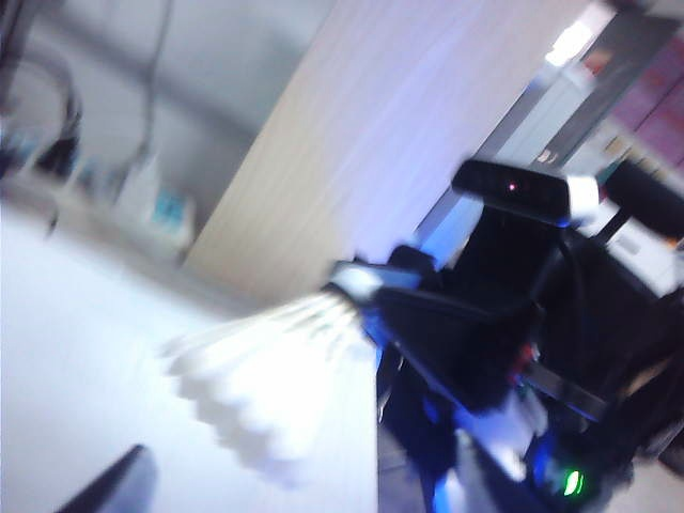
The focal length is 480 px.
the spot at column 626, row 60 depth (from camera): 207.0 cm
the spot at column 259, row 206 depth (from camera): 53.4 cm
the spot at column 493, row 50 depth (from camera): 45.1 cm
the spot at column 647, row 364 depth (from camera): 35.2 cm
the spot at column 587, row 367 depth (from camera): 31.8 cm
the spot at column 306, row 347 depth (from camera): 16.8 cm
